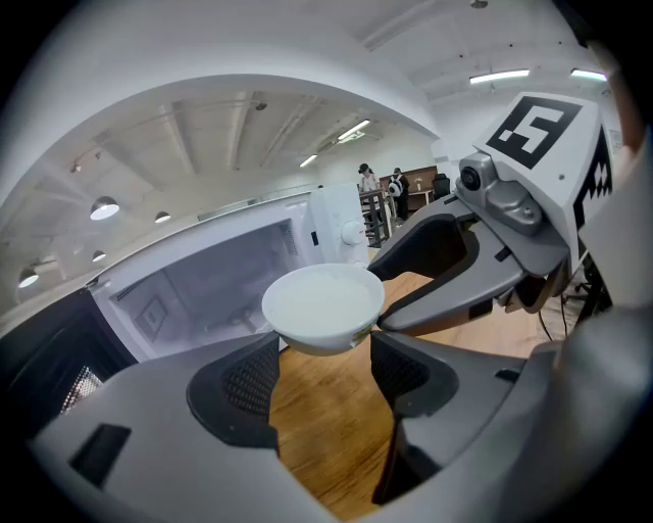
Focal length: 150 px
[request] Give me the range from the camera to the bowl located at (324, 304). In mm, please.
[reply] 107 mm
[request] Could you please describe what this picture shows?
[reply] A wide-angle view shows grey gripper fingers with black pads around a white bowl, in front of an open white appliance in a bright room with people in the background.
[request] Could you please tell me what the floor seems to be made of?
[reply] The floor seems to be made of wood, or something with a wood-like finish.
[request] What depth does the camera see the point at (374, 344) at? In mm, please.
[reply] 82 mm
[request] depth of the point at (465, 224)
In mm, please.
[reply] 94 mm
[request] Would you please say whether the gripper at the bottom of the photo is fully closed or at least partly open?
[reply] The gripper is at least partly open, as there is a gap between its fingers.
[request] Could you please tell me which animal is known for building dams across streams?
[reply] Beavers are known for building dams across streams.
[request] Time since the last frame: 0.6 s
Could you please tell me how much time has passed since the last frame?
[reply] 0.6 s
